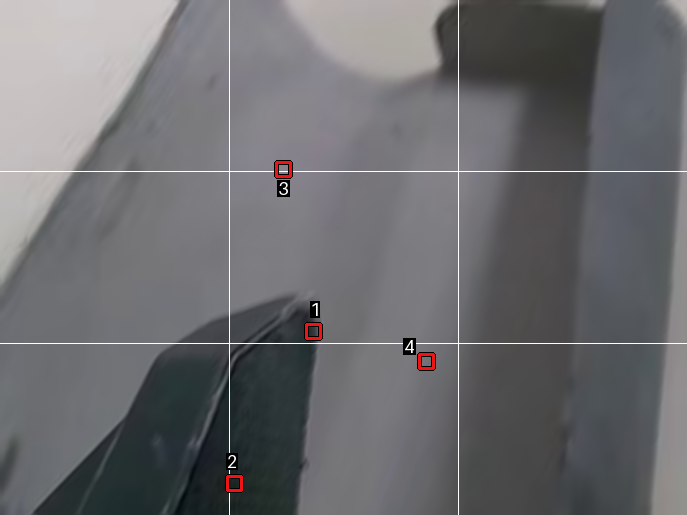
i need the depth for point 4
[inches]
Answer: around 6.7 inches
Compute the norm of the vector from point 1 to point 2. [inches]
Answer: around 1.3 inches
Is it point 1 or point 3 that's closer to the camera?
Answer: point 1
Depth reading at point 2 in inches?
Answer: around 3.0 inches
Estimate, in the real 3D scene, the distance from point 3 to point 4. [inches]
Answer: around 2.5 inches
